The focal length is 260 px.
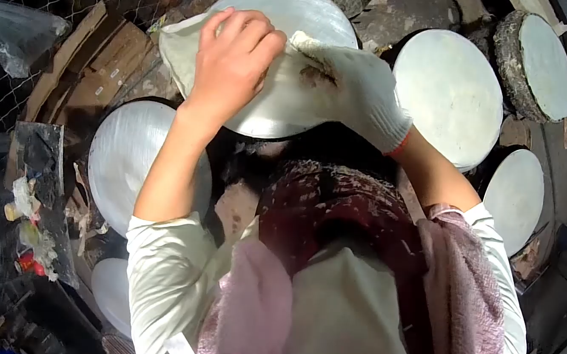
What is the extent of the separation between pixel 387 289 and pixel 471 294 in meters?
0.082

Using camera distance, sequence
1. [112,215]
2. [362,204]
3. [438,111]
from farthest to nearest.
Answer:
[112,215]
[438,111]
[362,204]

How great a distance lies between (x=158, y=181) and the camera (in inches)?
11.92

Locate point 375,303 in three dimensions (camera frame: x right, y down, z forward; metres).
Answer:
(0.081, 0.110, 0.200)

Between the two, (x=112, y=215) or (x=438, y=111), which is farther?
(x=112, y=215)

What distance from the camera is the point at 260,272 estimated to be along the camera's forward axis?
0.662ft

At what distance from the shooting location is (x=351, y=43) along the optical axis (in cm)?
53.0

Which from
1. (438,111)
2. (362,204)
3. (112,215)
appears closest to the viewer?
(362,204)

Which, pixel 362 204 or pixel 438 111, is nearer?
pixel 362 204

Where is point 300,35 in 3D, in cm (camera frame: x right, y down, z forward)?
(1.8, -15.9, 26.4)

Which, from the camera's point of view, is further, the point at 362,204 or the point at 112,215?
the point at 112,215

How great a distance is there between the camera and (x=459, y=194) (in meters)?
0.293

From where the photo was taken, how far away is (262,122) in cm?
57.0

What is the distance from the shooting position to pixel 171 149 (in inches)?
11.29

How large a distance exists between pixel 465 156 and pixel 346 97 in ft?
1.773

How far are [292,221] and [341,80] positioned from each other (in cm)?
17.6

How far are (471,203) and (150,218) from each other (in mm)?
441

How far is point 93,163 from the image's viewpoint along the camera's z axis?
23.31 inches

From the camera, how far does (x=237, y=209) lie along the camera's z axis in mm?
1411

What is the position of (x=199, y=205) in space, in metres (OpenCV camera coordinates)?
(-0.205, 0.067, 0.610)

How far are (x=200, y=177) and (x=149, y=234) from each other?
31.6 cm

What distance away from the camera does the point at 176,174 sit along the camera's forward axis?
30.0 cm

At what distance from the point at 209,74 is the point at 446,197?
317 millimetres
